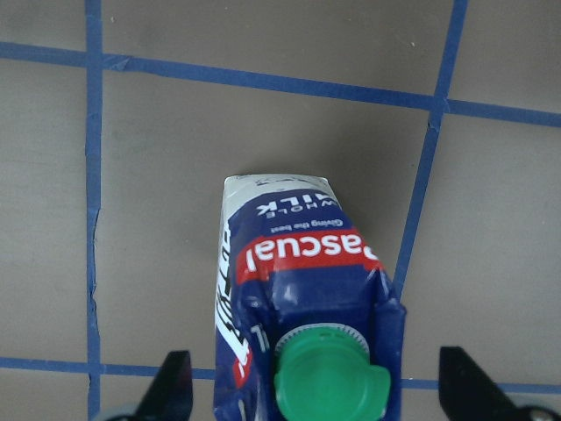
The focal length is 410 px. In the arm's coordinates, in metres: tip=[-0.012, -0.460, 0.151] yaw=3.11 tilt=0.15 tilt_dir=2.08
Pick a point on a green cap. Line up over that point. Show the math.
Green cap: pixel (332, 385)
Going straight down, the gripper lands at: (282, 238)
Gap right in the image ≈ 0.001 m
Gap up in the image ≈ 0.014 m, after correcting for the viewing angle (in raw pixels, the point is below the landing spot)
Image right, in the arm's axes = (cos(yaw), sin(yaw)) = (cos(3.11), sin(3.11)) = (-1.000, 0.032)
Image up, in the arm's axes = (-sin(yaw), cos(yaw)) = (-0.032, -1.000)
Move = gap right × image right + gap up × image up = 0.001 × (-1.000, 0.032) + 0.014 × (-0.032, -1.000) = (-0.001, -0.014) m
Target = tip + move = (-0.012, -0.460) + (-0.001, -0.014) = (-0.013, -0.474) m
Length of the move = √((-0.001)² + (-0.014)²) = 0.014 m
Lined up to begin with (within 0.02 m)? 0.014 < 0.02, so yes
